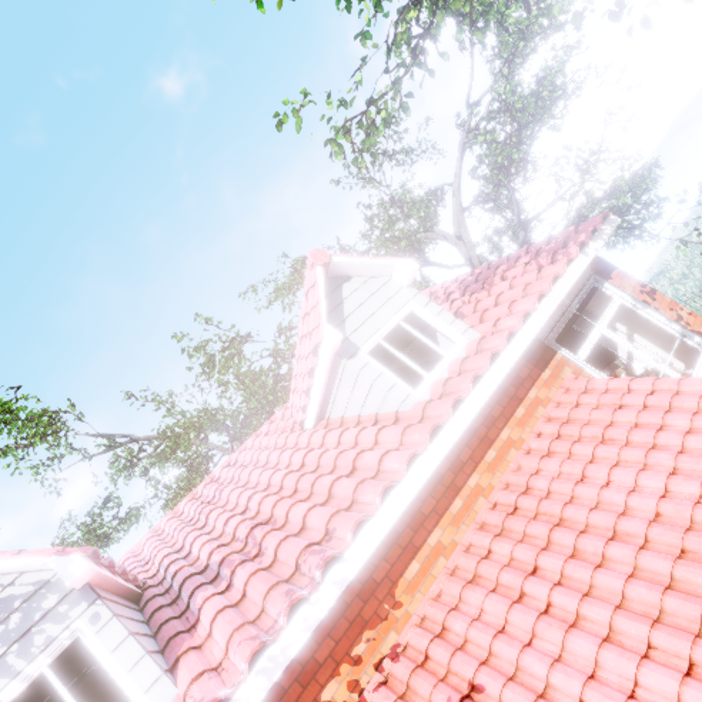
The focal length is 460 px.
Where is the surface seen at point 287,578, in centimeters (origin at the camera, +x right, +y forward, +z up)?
(-67, 467, -241)

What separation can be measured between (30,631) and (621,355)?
35.2 feet

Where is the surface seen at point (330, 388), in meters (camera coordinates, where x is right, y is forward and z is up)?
(-0.35, 7.43, -0.64)

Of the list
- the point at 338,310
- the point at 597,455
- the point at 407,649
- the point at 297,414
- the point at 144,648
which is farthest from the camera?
the point at 297,414

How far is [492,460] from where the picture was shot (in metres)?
6.15

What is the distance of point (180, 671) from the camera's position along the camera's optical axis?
14.0 ft

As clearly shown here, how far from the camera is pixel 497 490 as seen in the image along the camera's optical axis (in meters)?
5.88

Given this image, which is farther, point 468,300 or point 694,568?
point 468,300

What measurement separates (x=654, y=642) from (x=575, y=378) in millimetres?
4053

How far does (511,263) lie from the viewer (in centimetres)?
951

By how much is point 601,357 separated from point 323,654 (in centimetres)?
825

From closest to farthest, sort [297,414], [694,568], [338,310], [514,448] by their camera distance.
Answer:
[694,568] → [514,448] → [338,310] → [297,414]

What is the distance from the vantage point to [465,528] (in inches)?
219

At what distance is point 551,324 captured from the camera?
25.4 feet

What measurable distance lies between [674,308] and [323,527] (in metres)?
7.51

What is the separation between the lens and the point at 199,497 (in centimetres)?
934

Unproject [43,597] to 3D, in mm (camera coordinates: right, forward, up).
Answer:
(-3111, 4353, -2495)

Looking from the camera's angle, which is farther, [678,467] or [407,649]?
[678,467]

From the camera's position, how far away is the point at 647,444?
5.44 m

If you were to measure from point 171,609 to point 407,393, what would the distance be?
4.22 m

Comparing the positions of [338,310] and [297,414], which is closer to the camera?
[338,310]

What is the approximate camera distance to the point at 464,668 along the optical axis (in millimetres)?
4168

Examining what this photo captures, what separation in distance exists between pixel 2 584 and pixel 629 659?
5.80 meters
